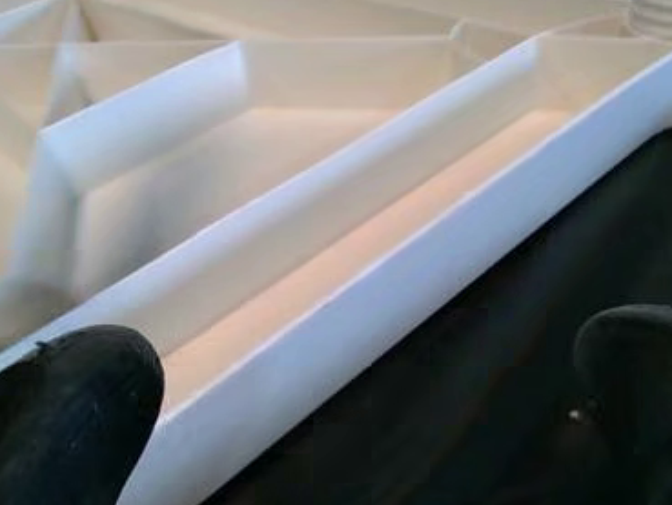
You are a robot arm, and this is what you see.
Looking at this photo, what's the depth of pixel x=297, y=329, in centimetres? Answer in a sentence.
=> Looking through the camera, pixel x=297, y=329 is about 15.6 cm away.
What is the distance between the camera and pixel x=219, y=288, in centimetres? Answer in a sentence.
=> Pixel x=219, y=288 lies at roughly 19.5 cm from the camera.
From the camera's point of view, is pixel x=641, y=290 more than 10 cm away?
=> yes
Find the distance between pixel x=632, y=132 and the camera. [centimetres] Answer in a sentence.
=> In this image, the depth of pixel x=632, y=132 is roughly 24.6 cm.
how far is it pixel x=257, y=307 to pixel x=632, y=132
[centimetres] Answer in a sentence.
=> From pixel x=257, y=307 to pixel x=632, y=132 it is 13.8 cm.
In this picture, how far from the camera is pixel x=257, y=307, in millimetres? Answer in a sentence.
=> Measured from the camera, pixel x=257, y=307 is 200 mm away.
